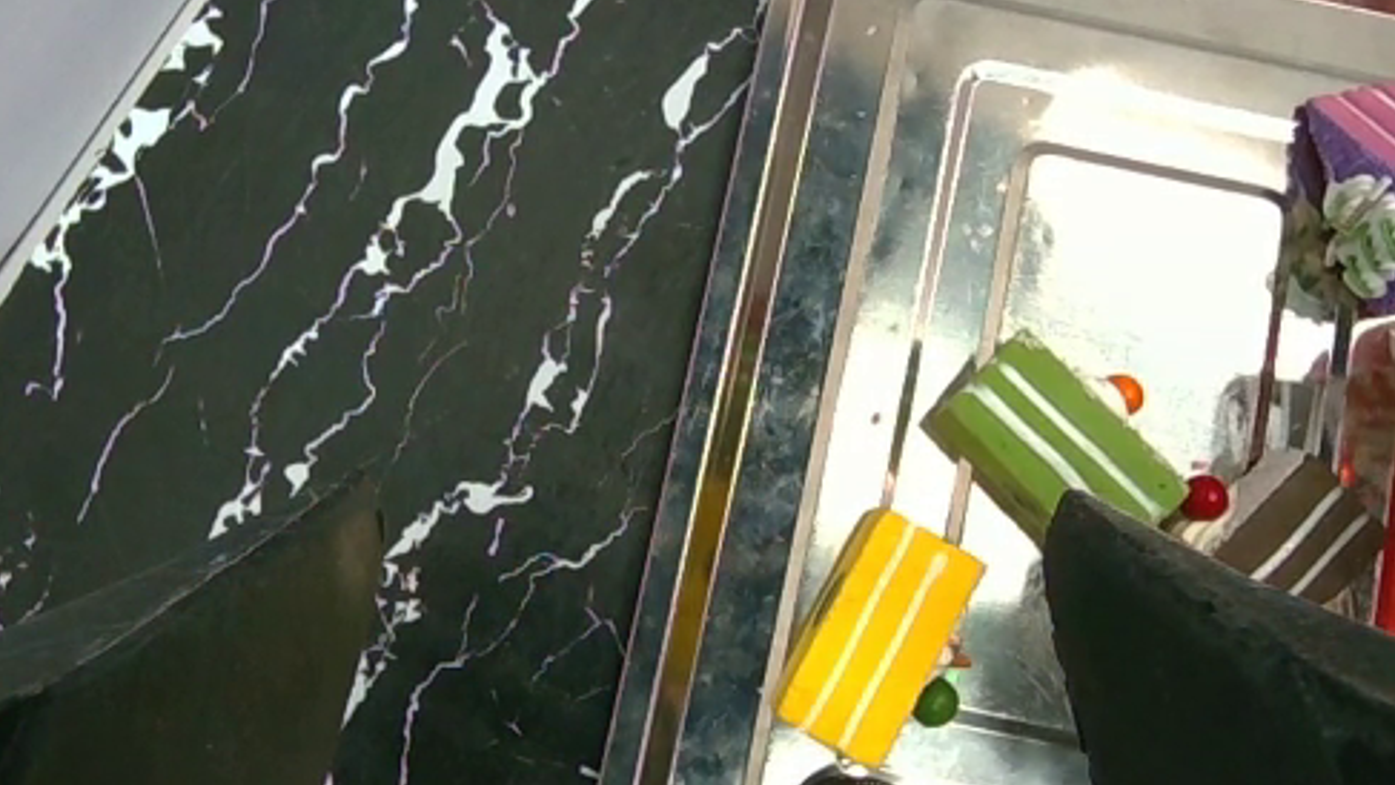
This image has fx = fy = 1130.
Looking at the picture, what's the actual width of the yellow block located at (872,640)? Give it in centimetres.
3.6 cm

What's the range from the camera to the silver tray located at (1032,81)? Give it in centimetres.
35.2 cm

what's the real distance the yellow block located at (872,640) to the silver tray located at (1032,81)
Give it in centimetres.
18.0 cm

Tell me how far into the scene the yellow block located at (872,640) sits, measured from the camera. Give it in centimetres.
30.0 cm

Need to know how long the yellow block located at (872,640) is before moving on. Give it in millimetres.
63 mm

